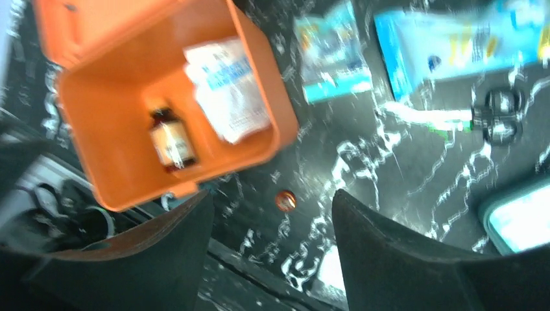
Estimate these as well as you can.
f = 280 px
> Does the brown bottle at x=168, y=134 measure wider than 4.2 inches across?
no
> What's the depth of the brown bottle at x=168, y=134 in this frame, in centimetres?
35.9 centimetres or so.
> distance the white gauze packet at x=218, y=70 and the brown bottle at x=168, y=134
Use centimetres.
11.0 centimetres
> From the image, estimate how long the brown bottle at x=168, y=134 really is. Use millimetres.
Roughly 84 millimetres at its longest.
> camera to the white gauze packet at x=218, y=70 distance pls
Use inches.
Its depth is about 12.3 inches.
